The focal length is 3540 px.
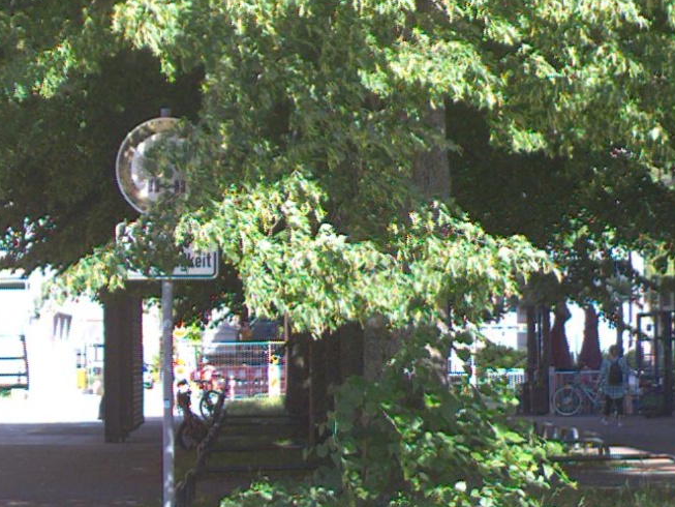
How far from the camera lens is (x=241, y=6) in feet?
59.0

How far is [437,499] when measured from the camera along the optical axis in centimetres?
2129

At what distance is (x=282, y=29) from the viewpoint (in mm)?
17713

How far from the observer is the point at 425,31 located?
18.1 metres

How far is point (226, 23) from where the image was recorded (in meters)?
18.1

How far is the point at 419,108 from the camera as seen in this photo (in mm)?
21361
